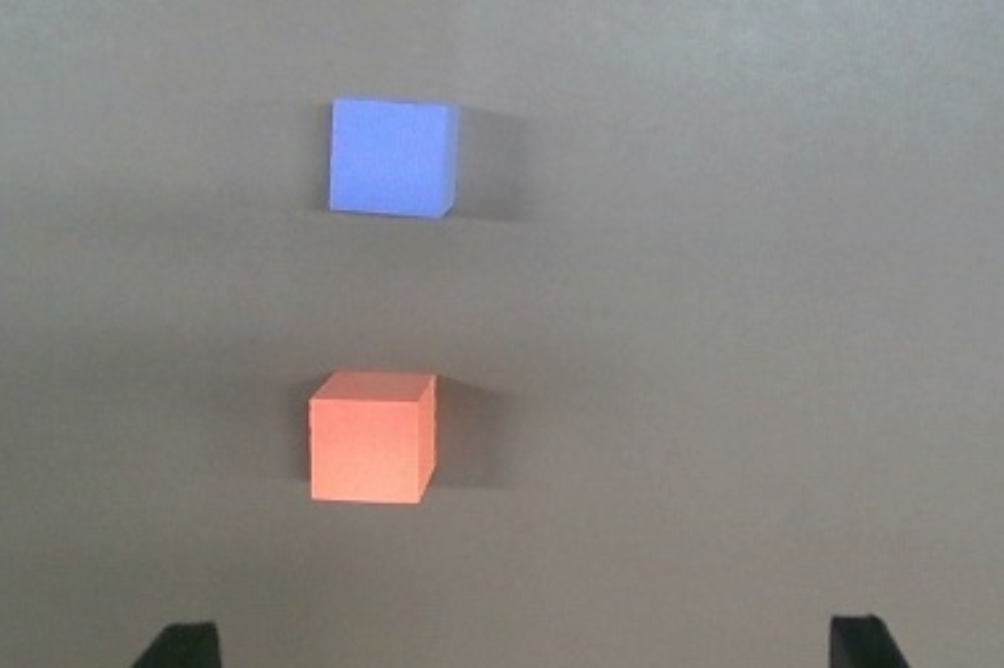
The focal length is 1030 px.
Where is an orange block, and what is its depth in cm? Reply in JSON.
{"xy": [371, 419], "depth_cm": 58.2}
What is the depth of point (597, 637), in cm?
66.9
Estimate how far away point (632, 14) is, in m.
0.600
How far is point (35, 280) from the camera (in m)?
0.632
